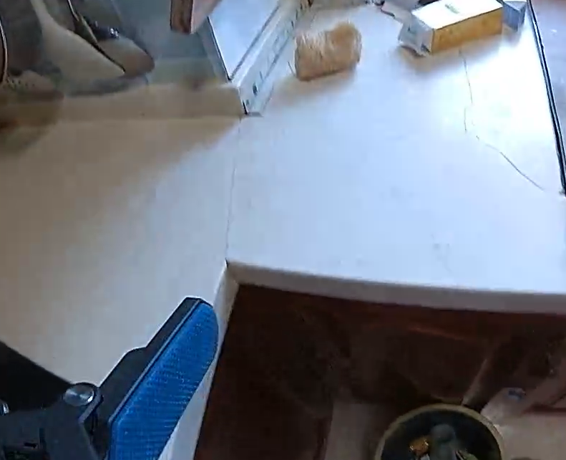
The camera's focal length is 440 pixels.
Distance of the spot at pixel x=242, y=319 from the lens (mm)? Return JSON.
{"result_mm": 469}

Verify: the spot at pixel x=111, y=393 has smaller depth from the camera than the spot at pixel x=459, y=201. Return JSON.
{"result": true}

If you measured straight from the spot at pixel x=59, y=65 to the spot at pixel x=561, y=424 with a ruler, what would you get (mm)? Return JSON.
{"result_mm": 1176}

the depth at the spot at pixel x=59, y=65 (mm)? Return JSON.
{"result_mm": 466}

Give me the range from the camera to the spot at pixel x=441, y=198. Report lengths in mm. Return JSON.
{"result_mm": 375}

